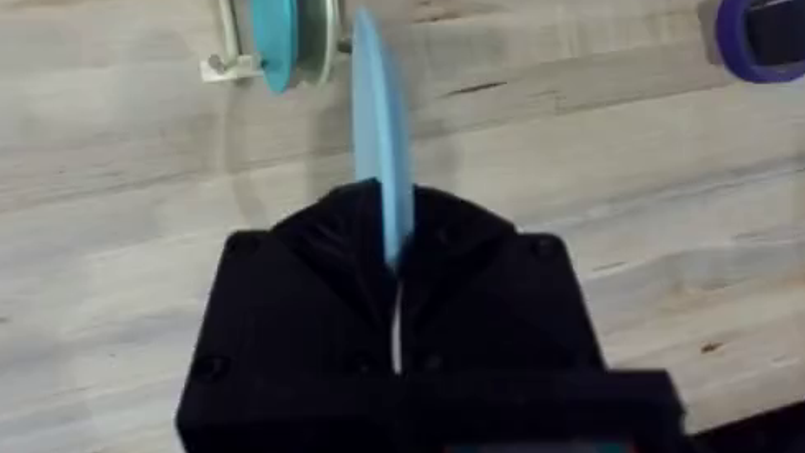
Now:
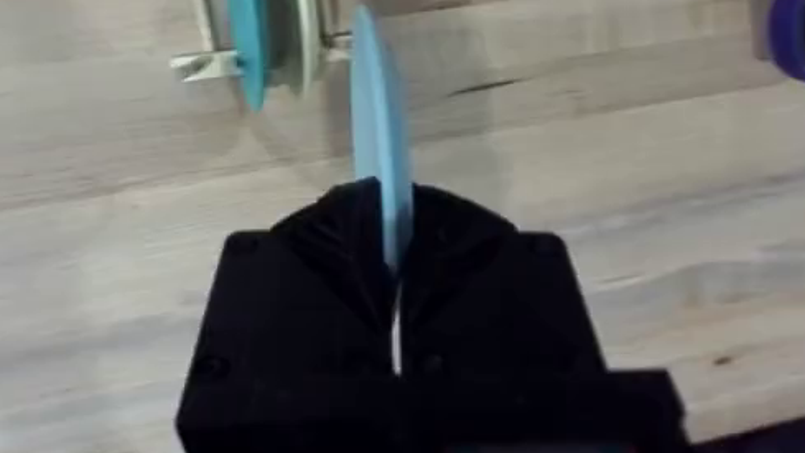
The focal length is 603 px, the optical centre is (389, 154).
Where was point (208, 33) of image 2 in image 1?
[232, 41]
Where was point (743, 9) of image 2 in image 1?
[693, 20]
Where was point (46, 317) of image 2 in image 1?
[75, 309]
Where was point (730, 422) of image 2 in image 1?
[724, 410]
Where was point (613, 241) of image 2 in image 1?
[599, 230]
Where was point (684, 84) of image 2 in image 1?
[648, 86]
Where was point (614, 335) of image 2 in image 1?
[608, 322]
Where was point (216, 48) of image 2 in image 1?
[239, 53]
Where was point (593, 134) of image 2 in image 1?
[573, 130]
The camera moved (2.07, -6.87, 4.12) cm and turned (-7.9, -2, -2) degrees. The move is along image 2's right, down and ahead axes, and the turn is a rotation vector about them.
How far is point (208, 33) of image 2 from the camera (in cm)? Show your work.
Same point in image 1: (232, 41)
Lens distortion: small
Without the rotation = (232, 41) rotated by (7.9, 2, 2) degrees = (255, -52)
Parallax in y = -52 − 33 = -85 px
Pixels from centre = -52 − 154 = -206 px
Depth = (focal length × move down − pixels from centre × move ahead) ÷ parallax = (603 × (-6.87) − (-206) × 4.12) ÷ (-85) = (-4142.61 − (-848.72)) ÷ (-85) = -3293.89 ÷ (-85) = 38.8 cm
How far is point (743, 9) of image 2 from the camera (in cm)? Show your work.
Same point in image 1: (693, 20)
Lens distortion: small
Without the rotation = (693, 20) rotated by (7.9, 2, 2) degrees = (739, -62)
Parallax in y = -62 − 9 = -71 px
Pixels from centre = -62 − 154 = -216 px
Depth = (focal length × move down − pixels from centre × move ahead) ÷ parallax = (603 × (-6.87) − (-216) × 4.12) ÷ (-71) = (-4142.61 − (-889.92)) ÷ (-71) = -3252.69 ÷ (-71) = 45.8 cm
